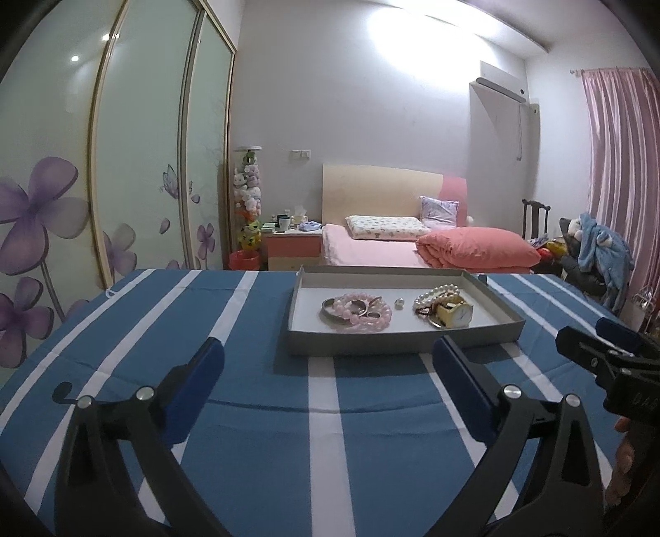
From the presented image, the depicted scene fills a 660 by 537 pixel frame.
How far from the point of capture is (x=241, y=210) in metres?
2.065

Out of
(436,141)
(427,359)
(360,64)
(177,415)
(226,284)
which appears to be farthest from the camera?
(436,141)

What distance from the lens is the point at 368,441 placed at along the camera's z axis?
17.3cm

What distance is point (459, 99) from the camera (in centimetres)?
199.1

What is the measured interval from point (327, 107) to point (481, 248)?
1793 mm

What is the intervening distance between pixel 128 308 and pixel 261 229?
1694 millimetres

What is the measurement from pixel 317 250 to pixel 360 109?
1389 mm

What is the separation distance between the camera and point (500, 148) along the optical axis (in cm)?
219.3

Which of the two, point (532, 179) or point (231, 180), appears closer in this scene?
point (231, 180)

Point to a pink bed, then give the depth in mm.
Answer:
(371, 252), 1642 mm

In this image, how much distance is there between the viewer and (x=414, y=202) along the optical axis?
226.6cm

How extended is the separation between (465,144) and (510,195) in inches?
34.30

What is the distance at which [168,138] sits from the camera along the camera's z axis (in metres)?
1.083

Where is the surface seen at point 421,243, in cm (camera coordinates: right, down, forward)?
(62.7, -18.0, 164.4)

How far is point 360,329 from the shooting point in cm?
32.7

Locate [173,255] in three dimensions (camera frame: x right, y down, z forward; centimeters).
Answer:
(-92.1, -8.3, 129.2)

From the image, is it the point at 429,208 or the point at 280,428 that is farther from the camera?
the point at 429,208

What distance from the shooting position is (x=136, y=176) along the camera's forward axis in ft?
2.814
